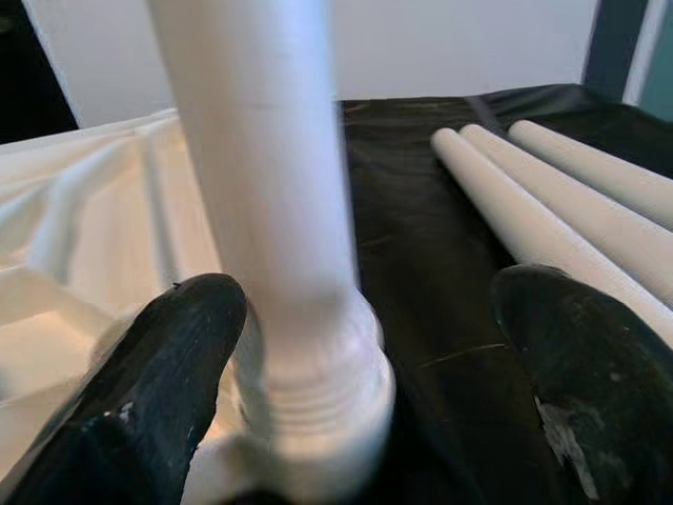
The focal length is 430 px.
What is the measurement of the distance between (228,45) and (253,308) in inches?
2.39

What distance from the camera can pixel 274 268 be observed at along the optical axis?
0.337ft

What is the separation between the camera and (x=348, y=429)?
114 millimetres

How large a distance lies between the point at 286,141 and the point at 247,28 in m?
0.02

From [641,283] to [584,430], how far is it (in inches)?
4.57

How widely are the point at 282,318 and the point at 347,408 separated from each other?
0.03m

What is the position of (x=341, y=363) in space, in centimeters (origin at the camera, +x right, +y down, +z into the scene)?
(0.1, 3.1, 11.4)

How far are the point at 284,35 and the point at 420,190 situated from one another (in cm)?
21.2

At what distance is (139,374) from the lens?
61 mm

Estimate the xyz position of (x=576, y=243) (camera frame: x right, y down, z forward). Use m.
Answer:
(0.098, -0.001, 0.171)

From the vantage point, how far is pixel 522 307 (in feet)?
0.28

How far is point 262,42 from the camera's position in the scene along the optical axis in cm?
8.3

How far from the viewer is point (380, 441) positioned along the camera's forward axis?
0.12m

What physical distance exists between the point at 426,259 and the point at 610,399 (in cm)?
15.7

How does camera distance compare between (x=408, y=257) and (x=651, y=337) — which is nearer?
(x=651, y=337)

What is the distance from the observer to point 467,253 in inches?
8.63

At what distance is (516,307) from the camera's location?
88mm

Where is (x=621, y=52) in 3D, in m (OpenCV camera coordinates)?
(0.367, -0.250, 0.540)

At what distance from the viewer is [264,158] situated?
92 millimetres

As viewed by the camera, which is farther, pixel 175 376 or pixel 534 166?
pixel 534 166

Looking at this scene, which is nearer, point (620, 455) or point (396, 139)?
point (620, 455)

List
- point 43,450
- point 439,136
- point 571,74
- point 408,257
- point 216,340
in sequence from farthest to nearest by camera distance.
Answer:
point 571,74 > point 439,136 > point 408,257 > point 216,340 > point 43,450

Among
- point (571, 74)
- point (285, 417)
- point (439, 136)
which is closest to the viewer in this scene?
point (285, 417)
